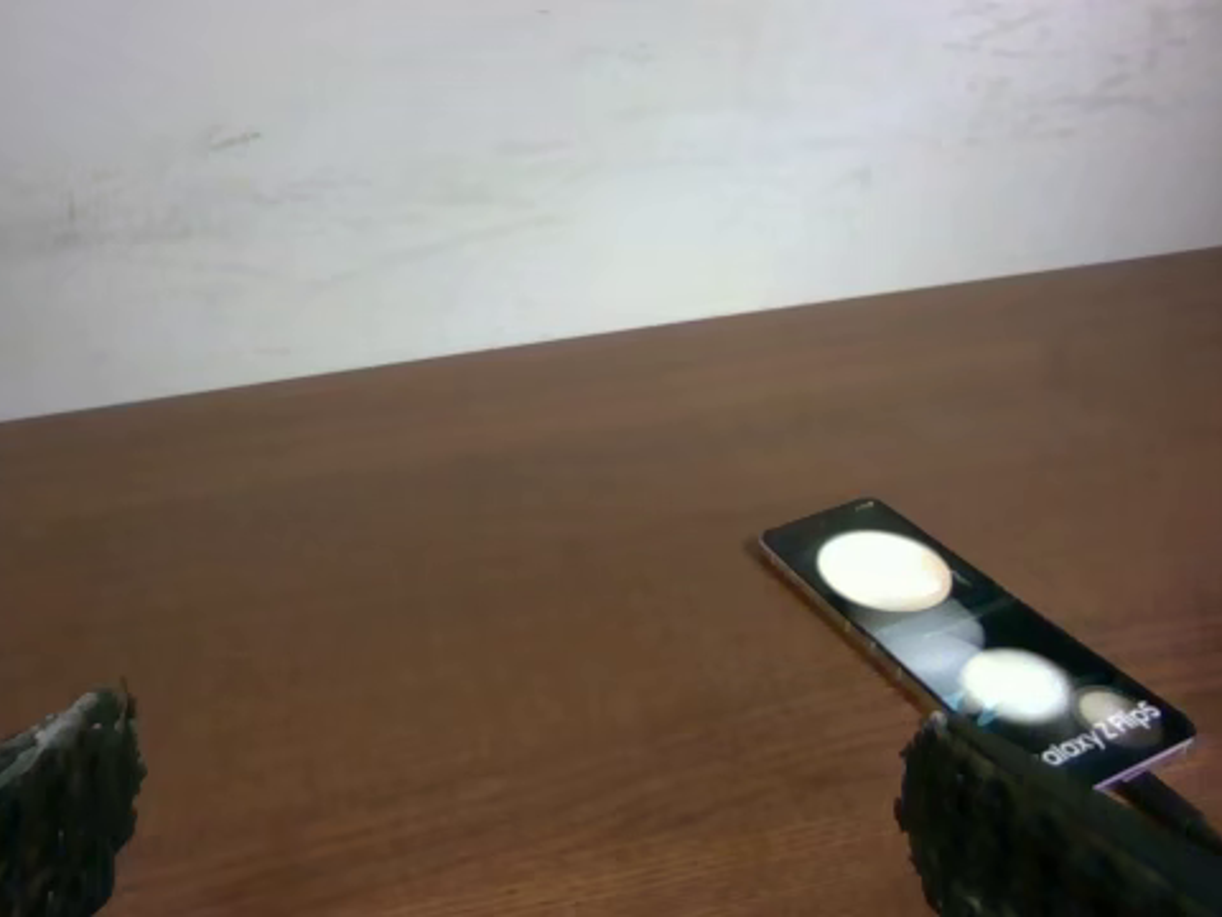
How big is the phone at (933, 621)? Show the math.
Actual size ≈ 16.6 cm
Endpoints: (793, 523), (1145, 770)
Apparent size = √((1145 - 793)² + (770 - 523)²) = 430 px
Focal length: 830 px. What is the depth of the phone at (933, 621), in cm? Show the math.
Depth = focal length · actual size / apparent size = 830 · 16.6 / 430 = 32.0 cm
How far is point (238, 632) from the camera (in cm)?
37.4
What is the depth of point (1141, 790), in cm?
27.0
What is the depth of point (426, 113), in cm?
54.1
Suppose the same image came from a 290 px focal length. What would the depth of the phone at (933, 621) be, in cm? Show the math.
Depth = focal length · actual size / apparent size = 290 · 16.6 / 430 = 11.2 cm
